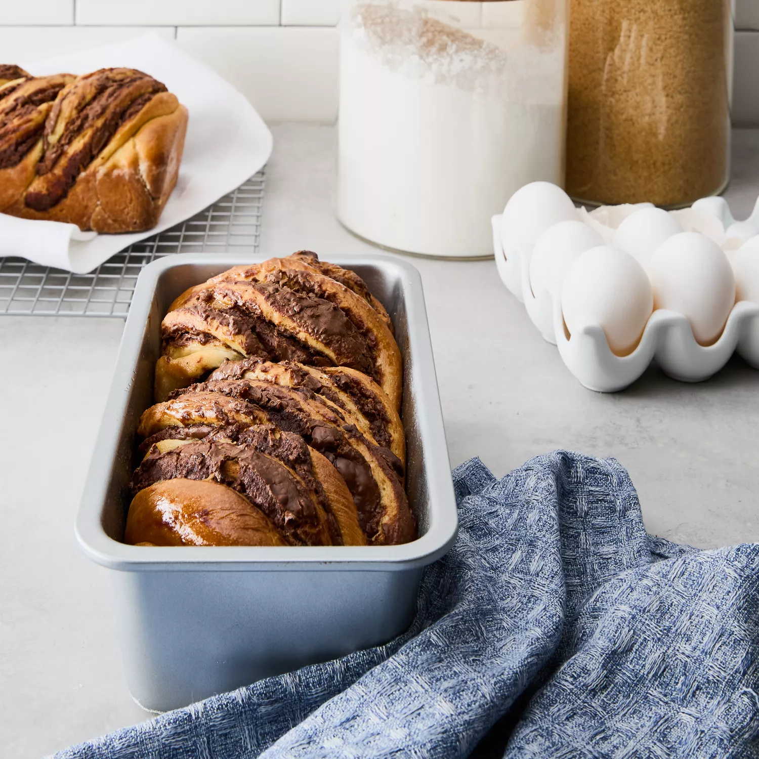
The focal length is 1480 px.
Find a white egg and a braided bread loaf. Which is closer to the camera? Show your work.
White egg: at (693, 283), depth ≈ 75.1 cm
Braided bread loaf: at (275, 417), depth ≈ 56.6 cm
Comparison: 56.6 < 75.1
Closer: braided bread loaf
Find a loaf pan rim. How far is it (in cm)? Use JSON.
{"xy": [253, 553], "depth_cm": 49.6}
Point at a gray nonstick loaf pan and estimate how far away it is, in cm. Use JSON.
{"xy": [258, 587], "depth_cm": 50.7}
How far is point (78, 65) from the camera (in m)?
1.07
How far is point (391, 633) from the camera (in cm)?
54.2
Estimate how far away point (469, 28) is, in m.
0.83
